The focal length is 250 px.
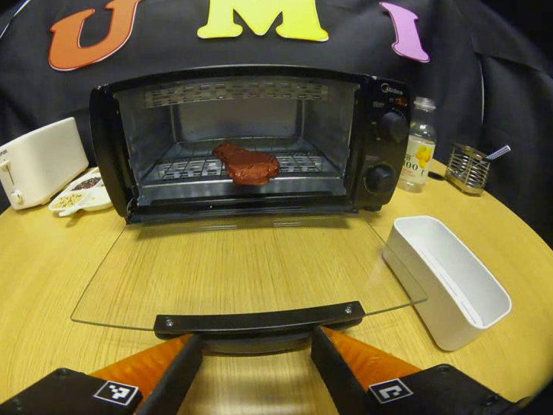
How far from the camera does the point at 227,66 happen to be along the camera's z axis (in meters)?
0.19

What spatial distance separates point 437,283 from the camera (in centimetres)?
15.9

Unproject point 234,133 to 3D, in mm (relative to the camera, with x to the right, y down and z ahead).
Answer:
(-78, -163, 444)

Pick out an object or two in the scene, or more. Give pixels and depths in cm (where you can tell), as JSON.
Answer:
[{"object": "glass oven door", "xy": [238, 268]}, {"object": "black electric oven", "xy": [244, 137], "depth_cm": 44.1}, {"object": "wooden bench", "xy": [1, 288]}]

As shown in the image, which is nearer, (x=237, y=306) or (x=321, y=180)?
(x=237, y=306)

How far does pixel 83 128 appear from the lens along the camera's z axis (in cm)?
46.0

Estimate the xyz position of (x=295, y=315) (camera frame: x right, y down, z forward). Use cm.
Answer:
(1.3, 7.8, 14.3)

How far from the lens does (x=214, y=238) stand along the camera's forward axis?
266 mm

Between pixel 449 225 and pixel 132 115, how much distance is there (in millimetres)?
461

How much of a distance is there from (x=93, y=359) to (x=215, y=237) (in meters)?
0.20

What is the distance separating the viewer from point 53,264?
0.639 feet

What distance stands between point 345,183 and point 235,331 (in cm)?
22.3

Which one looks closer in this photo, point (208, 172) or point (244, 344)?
point (244, 344)

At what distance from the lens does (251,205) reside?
0.28 m

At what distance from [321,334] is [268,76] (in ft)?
0.81

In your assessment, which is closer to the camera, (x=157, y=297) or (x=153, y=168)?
(x=157, y=297)

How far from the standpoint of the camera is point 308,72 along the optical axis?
0.21 meters

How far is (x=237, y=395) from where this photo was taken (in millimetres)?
113
